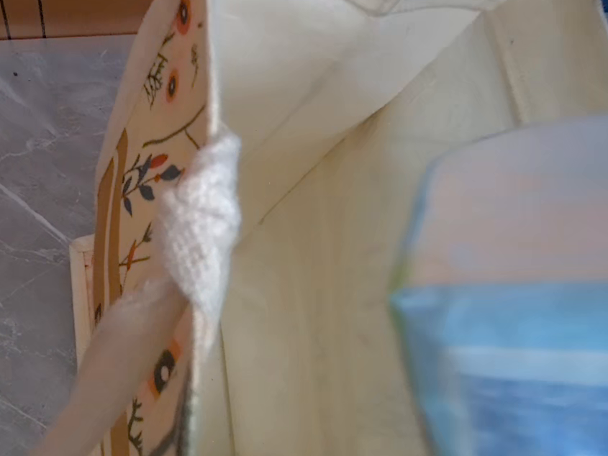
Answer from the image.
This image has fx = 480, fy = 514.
Q1. What depth would a depth sensor at the camera report for the spot at column 414, row 82?
a: 43.3 cm b: 22.0 cm
A1. b

Q2. In the actual world, the spot at column 314, row 47 is how far from the spot at column 462, row 14?
a: 3.5 cm b: 5.3 cm
A2. b

Q3. how far away is the spot at column 523, row 14 from the spot at column 11, row 367
a: 35.0 cm b: 67.5 cm
A3. a

Q4. Next, the distance between the spot at column 475, row 9 and the spot at column 414, row 82.
a: 2.0 cm b: 3.2 cm
A4. b

